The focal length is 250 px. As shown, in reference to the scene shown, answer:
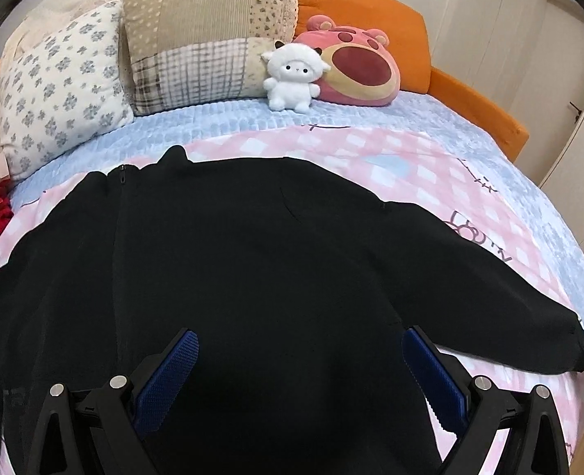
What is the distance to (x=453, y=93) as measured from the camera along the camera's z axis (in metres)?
0.714

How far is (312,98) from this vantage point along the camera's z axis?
58.3 cm

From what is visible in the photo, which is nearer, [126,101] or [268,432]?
[268,432]

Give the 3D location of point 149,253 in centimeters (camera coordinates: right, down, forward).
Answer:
(-14.0, 1.3, 21.8)

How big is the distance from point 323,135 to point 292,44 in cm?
26.5

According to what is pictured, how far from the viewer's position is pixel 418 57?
2.263 ft

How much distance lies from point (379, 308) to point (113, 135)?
0.599m

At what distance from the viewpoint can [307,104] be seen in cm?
53.6

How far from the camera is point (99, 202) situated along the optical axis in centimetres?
26.4

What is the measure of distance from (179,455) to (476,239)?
0.405 m

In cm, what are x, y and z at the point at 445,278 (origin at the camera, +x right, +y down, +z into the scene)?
(15.4, 3.9, 21.6)

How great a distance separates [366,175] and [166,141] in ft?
1.144

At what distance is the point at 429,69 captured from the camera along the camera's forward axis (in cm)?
73.5

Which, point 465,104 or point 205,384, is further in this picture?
point 465,104

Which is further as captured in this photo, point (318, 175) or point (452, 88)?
point (452, 88)

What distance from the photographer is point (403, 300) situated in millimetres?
202

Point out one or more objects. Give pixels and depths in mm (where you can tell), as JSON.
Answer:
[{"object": "small white plush sheep", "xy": [292, 78], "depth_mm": 494}, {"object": "black jacket", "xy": [233, 263], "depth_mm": 210}, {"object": "bed", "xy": [450, 115], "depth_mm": 700}, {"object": "pink bear cushion", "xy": [359, 66], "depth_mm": 530}, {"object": "patchwork pillow", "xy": [196, 45]}, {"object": "floral pillow", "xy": [56, 83]}]

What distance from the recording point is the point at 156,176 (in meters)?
0.296
